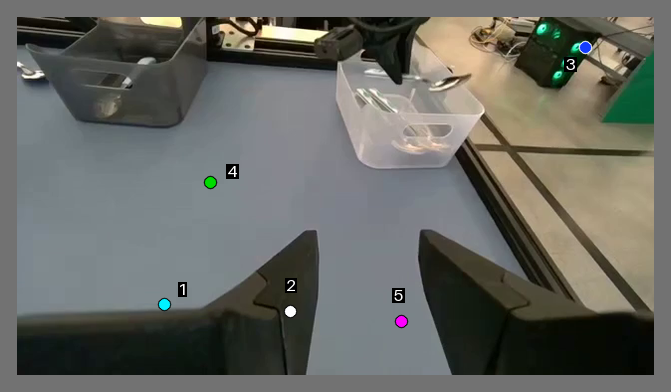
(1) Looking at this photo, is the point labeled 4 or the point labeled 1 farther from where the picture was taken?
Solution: point labeled 4
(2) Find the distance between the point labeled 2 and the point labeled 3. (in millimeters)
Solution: 3458
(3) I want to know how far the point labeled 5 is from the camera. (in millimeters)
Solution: 262
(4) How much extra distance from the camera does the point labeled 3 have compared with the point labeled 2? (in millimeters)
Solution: 2525
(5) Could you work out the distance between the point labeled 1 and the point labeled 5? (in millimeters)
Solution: 185
